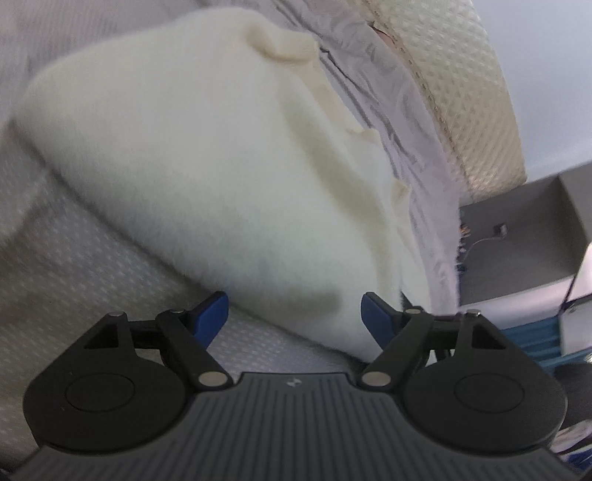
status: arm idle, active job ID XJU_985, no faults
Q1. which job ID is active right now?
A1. Job XJU_985

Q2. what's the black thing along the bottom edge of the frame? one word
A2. Gripper

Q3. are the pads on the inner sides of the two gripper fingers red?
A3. No, those pads are blue.

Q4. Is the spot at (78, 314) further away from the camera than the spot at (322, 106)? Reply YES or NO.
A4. NO

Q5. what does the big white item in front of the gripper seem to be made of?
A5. It looks like soft, fluffy fabric, maybe fleece.

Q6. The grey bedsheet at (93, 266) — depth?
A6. 11.0 cm

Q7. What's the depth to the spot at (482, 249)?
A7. 150.9 cm

